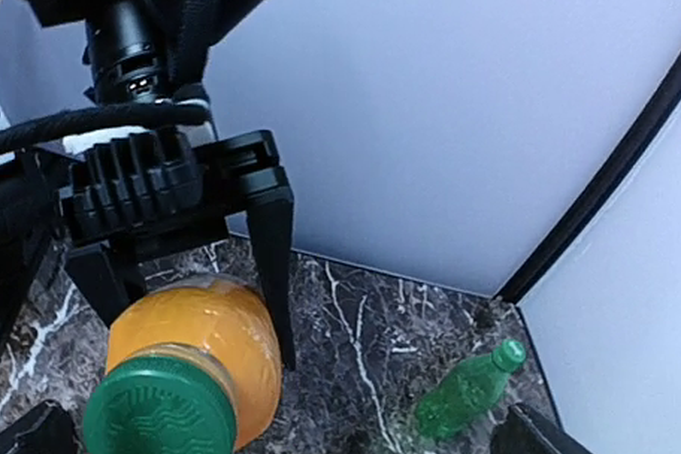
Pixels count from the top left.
<question>If the gripper's fingertips can travel only 7 centimeters, is the orange juice bottle at (187, 393) within reach?
1: Yes 2: No</question>
<answer>1</answer>
<question>Based on this photo, does the green cap at (157, 420) appear left of the end effector?
1: No 2: Yes</question>
<answer>2</answer>
